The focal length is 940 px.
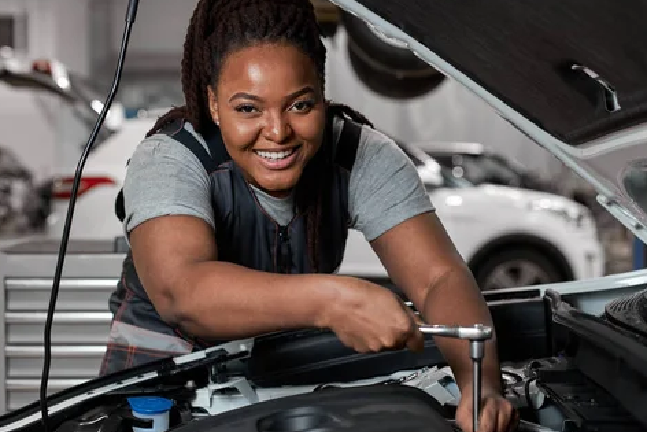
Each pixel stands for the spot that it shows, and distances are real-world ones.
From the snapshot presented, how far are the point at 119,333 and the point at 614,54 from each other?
1073 millimetres

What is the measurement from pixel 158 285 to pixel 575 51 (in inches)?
26.5

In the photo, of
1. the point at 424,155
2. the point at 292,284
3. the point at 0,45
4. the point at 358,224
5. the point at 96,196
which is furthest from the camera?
the point at 0,45

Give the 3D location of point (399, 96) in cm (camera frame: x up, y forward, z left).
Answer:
(67, 524, -43)

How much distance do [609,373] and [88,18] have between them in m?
17.2

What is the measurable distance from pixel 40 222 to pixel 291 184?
41.1 feet

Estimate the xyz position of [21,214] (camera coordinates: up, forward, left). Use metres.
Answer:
(0.02, 13.05, 4.20)

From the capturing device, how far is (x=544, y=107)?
137 centimetres

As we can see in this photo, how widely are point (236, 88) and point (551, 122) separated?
47cm

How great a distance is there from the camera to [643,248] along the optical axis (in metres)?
4.05

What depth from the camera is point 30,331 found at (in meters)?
2.79

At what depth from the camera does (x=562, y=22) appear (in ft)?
3.45

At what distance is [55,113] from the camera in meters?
16.3

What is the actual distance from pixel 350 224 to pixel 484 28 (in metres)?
0.59

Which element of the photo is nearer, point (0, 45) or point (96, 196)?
point (96, 196)

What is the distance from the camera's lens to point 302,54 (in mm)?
1414

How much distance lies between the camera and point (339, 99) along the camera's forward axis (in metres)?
6.77

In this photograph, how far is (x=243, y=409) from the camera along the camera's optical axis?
3.84 feet

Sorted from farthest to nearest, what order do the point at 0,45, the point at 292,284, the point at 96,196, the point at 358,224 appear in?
the point at 0,45 → the point at 96,196 → the point at 358,224 → the point at 292,284

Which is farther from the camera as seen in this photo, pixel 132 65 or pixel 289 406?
pixel 132 65

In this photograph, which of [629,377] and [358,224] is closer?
[629,377]

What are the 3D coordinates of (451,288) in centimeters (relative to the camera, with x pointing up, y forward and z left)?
(-11, 147, -20)

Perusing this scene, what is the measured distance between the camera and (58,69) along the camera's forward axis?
4.03 m
